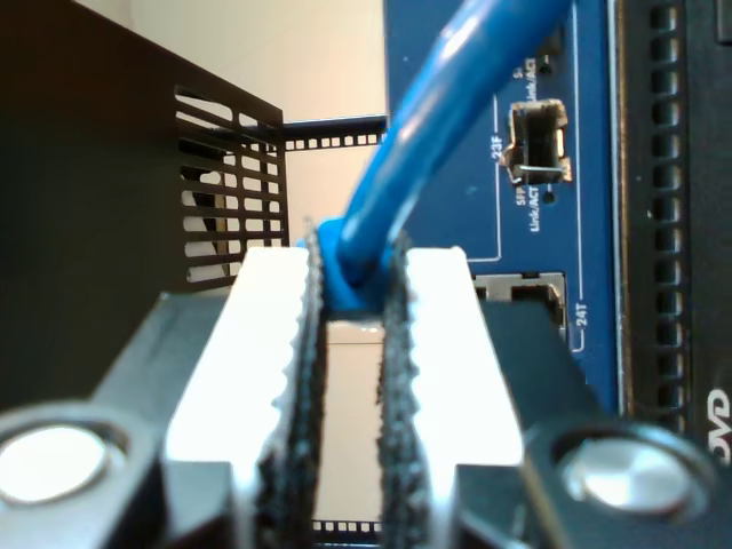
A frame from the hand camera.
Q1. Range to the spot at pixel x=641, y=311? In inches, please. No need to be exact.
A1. 5 inches

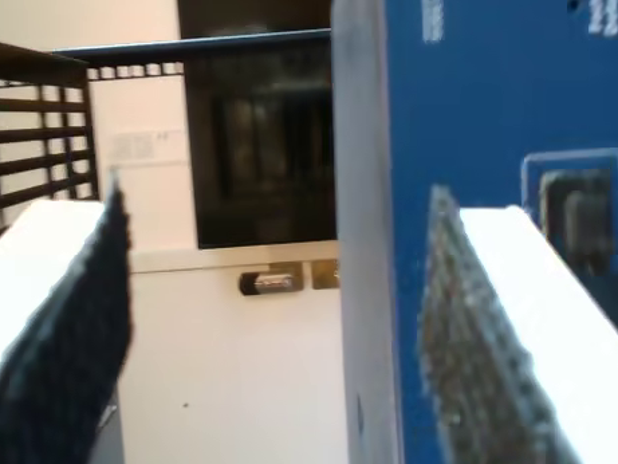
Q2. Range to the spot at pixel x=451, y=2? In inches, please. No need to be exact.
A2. 5 inches

